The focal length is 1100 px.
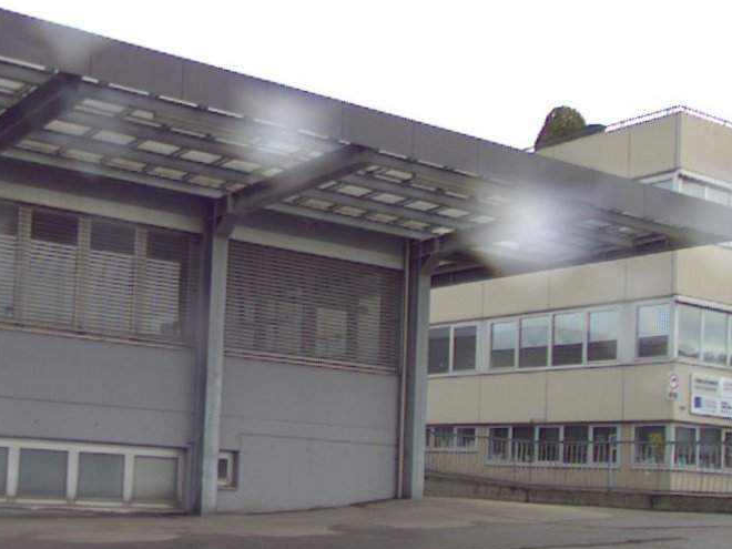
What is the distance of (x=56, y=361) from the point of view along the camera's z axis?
1606cm

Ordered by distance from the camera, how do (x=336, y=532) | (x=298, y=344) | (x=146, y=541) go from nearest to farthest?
(x=146, y=541), (x=336, y=532), (x=298, y=344)

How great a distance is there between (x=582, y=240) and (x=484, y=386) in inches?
673

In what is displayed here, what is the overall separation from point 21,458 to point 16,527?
2.16 metres

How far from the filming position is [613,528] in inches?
641

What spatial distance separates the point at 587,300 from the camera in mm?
34091

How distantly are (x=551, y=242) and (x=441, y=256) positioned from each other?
2268 millimetres

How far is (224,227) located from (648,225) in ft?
24.5

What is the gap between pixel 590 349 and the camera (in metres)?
39.2

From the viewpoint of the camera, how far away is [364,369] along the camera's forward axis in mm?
20213

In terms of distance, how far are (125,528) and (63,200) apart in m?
5.06

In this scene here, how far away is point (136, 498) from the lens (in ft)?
55.5

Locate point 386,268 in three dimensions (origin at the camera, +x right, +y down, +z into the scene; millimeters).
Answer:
(315, -90, 20896)

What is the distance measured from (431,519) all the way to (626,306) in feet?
55.3

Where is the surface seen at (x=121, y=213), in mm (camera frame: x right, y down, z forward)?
(-3781, -974, 17130)

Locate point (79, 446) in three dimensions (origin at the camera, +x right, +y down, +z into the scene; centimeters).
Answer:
(-430, 247, 1631)

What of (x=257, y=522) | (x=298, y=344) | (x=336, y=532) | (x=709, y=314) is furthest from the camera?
(x=709, y=314)

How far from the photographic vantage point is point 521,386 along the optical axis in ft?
116

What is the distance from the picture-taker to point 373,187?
18.0 metres

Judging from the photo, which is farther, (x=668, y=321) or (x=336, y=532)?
(x=668, y=321)

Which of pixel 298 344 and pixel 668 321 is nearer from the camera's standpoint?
pixel 298 344

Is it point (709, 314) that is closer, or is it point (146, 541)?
point (146, 541)

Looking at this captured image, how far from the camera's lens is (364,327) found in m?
20.4
